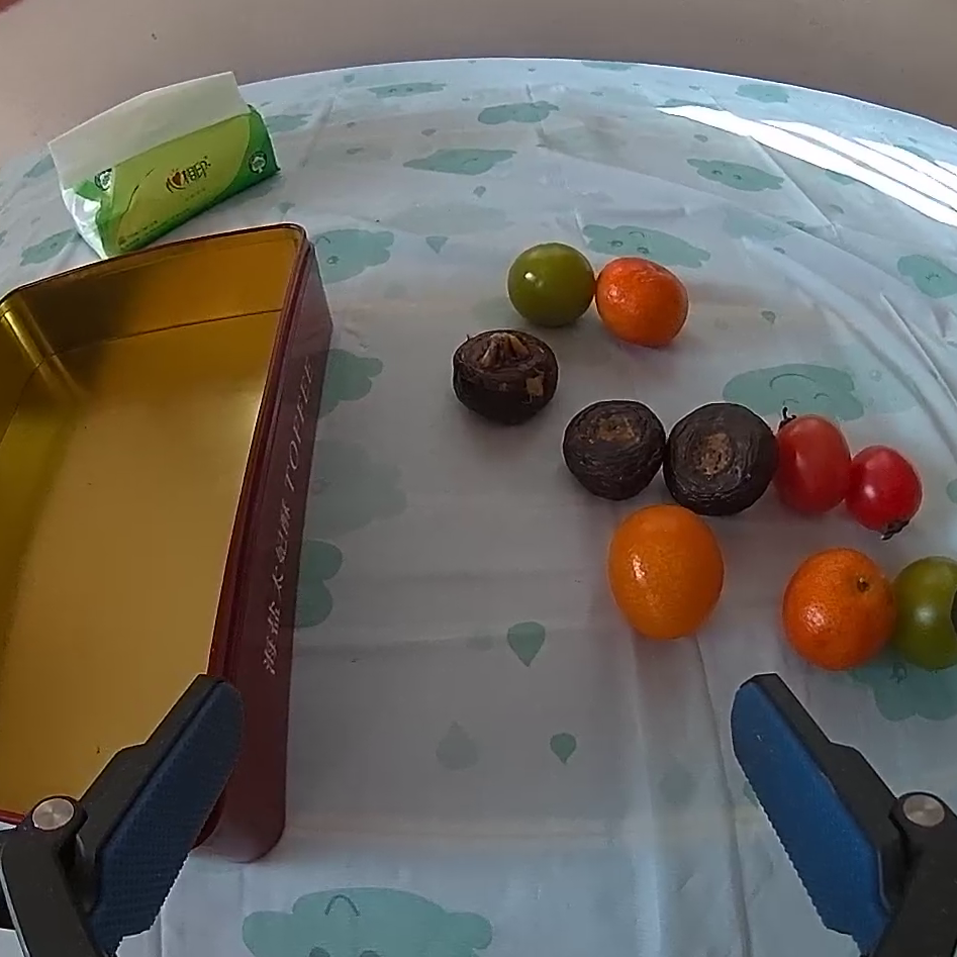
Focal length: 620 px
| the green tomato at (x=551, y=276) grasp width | 1.4 inches |
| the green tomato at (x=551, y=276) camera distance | 9.5 inches |
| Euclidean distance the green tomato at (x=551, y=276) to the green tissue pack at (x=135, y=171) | 10.6 inches |
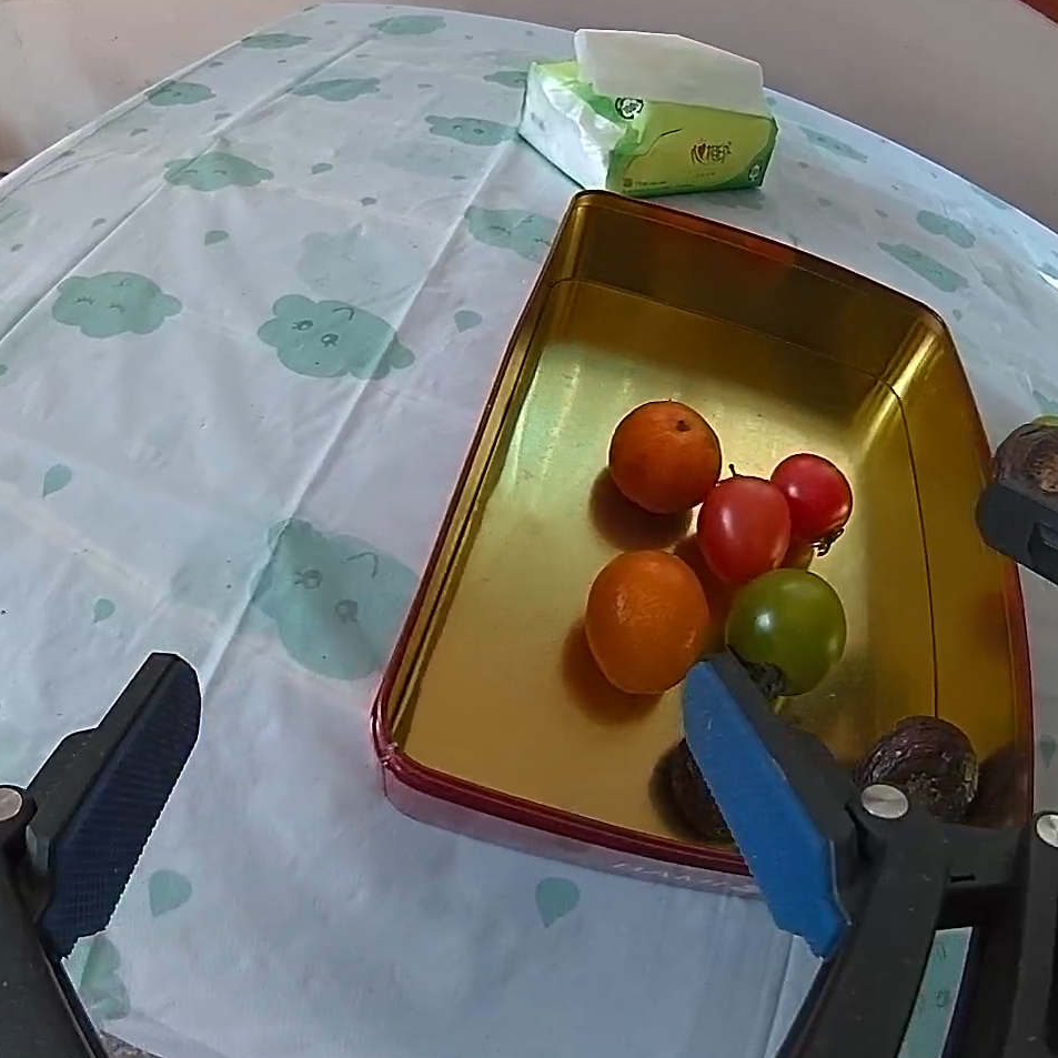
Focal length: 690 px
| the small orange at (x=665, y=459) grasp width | 1.4 inches |
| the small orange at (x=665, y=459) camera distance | 8.0 inches |
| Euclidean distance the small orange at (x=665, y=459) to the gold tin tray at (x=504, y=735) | 3.8 inches |
